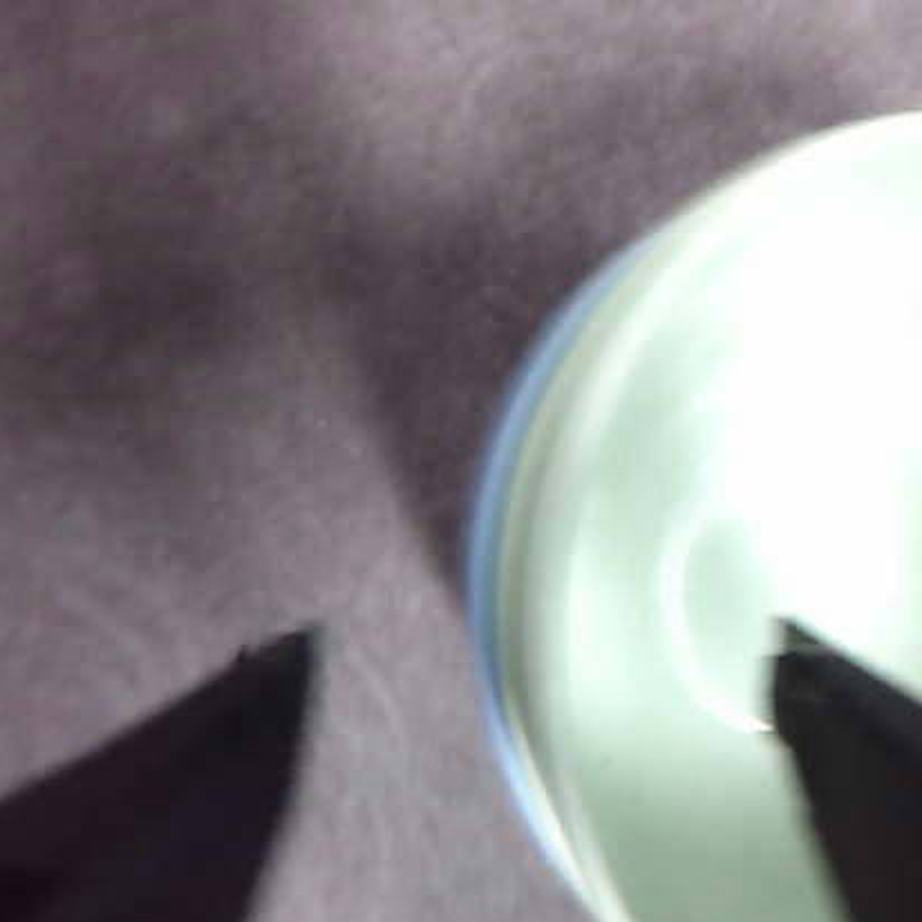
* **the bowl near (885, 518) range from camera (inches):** 8.5
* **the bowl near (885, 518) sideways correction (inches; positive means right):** 2.9
